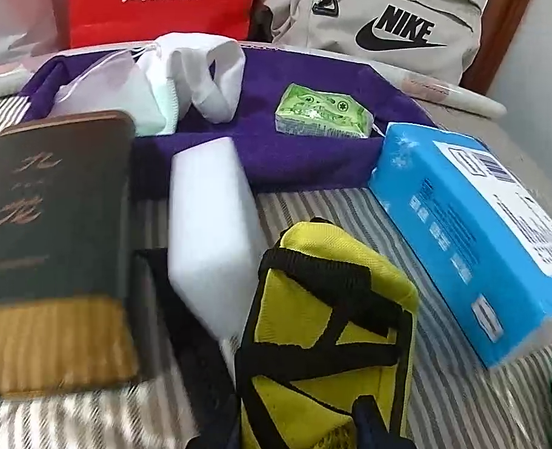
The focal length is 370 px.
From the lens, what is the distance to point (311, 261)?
0.423 ft

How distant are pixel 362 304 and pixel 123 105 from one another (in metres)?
0.212

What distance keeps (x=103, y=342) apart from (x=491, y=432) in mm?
178

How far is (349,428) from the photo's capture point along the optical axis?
92 millimetres

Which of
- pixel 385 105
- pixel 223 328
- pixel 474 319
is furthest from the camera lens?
pixel 385 105

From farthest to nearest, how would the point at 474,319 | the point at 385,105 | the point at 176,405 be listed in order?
1. the point at 385,105
2. the point at 474,319
3. the point at 176,405

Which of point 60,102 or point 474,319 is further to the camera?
point 60,102

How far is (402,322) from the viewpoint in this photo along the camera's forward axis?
0.459 feet

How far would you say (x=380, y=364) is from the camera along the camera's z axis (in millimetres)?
122

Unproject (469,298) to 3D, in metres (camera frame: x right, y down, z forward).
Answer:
(0.103, 0.035, 0.176)

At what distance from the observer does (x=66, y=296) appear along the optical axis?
8.9 cm

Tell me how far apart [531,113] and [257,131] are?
60.0 centimetres

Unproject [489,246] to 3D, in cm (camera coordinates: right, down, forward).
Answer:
(10.3, 0.6, 15.9)

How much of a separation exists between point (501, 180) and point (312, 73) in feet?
0.796

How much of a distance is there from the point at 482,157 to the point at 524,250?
0.311 feet

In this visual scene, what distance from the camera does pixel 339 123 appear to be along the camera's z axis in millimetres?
281

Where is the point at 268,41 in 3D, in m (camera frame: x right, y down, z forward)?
(-0.014, -0.267, 0.494)

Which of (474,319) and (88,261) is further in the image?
(474,319)

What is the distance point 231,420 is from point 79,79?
0.934 ft

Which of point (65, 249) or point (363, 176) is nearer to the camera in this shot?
point (65, 249)

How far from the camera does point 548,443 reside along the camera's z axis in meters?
0.138

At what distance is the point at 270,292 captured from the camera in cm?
11.8

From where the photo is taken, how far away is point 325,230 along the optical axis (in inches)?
5.58
